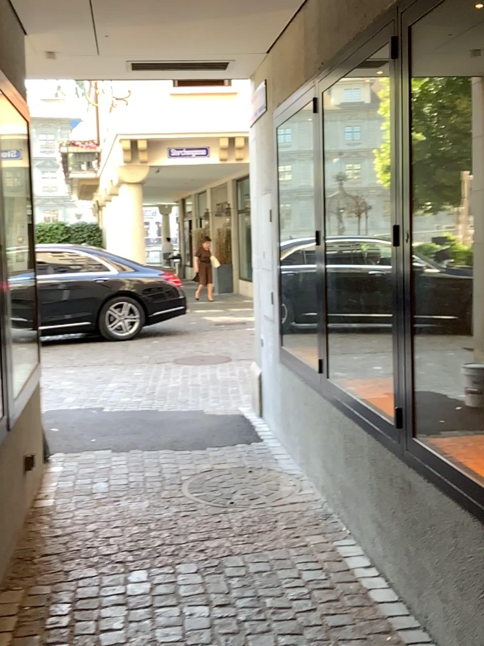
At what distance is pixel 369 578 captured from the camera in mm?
3159

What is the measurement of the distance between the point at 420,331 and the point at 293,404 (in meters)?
1.72

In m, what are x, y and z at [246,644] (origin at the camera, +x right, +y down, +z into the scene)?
(0.01, 1.09, 2.69)

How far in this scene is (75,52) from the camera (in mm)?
4872

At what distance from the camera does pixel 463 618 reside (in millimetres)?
2421

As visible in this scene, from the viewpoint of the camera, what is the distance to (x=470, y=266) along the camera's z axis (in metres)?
2.84

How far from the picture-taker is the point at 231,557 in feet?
11.2

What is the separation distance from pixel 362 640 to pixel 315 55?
2.61 metres

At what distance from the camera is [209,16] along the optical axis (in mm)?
4097

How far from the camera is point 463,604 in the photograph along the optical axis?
2.41 meters

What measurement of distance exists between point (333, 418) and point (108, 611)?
1423mm

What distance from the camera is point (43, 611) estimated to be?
116 inches

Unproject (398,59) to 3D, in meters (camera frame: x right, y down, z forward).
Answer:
(0.58, -0.98, 2.87)

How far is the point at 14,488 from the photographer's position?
3.46 m

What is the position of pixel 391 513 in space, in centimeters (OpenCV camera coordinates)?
(58, 74, 306)
